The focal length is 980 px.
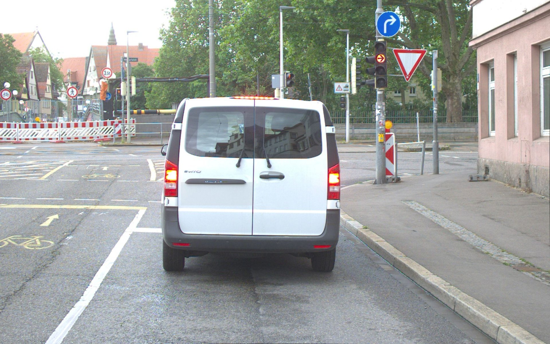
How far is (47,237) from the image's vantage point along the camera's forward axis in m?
13.4

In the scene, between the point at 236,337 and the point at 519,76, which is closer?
the point at 236,337

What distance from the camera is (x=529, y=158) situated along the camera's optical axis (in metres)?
20.3

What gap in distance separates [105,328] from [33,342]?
65cm

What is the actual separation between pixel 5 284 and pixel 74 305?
1.31 meters

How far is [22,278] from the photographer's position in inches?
403

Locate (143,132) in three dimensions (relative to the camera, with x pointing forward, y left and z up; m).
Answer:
(52.88, 6.96, 1.96)

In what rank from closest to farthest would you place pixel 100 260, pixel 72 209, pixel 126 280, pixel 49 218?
pixel 126 280 < pixel 100 260 < pixel 49 218 < pixel 72 209

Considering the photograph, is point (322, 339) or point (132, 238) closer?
point (322, 339)

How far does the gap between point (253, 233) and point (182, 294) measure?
91cm

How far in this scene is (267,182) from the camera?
31.6 feet

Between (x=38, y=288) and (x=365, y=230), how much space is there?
5.77 meters

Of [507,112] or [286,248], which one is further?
[507,112]

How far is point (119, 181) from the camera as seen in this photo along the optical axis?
2334cm

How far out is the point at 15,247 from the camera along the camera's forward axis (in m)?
12.5

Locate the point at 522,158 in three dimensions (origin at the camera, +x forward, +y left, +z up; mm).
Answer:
(21033, -5332, 214)

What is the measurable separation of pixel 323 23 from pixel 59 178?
112 ft

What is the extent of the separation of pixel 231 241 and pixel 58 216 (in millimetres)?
7101

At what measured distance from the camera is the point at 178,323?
318 inches

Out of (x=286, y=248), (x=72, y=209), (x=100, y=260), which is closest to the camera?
(x=286, y=248)

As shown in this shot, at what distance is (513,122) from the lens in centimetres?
2170

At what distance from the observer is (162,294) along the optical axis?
31.3 feet

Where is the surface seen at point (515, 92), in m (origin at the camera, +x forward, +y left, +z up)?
(21.61, -5.33, 1.66)
